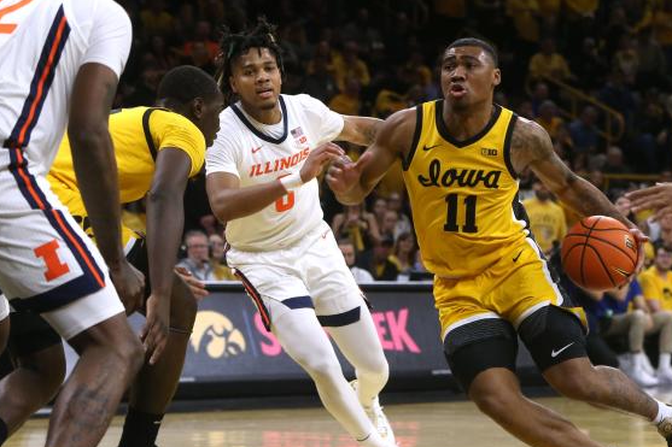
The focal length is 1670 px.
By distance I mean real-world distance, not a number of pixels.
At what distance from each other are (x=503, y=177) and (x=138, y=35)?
12419 millimetres

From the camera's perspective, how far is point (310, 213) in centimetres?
864

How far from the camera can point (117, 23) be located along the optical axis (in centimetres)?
514

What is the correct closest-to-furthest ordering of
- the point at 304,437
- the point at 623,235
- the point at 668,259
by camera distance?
the point at 623,235 → the point at 304,437 → the point at 668,259

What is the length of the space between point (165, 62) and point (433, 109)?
11512 millimetres

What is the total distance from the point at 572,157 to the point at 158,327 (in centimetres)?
1592

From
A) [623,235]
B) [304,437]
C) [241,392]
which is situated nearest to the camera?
[623,235]

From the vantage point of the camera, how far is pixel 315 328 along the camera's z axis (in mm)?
8242

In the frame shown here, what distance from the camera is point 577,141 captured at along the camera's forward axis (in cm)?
2139

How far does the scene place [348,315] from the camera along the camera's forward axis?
858cm

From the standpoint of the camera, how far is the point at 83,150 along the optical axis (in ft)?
16.4

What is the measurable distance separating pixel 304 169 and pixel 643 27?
61.0 ft

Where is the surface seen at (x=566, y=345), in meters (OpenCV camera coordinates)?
(0.97, 0.51, 7.01)

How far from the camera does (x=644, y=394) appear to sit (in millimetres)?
7064

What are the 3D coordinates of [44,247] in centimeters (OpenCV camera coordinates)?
(-86, 7, 497)

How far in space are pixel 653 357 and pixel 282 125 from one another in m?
10.7

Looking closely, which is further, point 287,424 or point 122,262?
point 287,424

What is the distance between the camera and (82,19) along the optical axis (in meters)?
5.11

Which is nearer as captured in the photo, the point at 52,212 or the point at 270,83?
the point at 52,212

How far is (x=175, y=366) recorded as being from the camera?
23.7ft

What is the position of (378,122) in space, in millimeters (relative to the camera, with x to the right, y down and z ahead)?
(208, -500, 8257)

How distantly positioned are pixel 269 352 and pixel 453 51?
7.64 m

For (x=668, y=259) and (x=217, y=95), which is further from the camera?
(x=668, y=259)
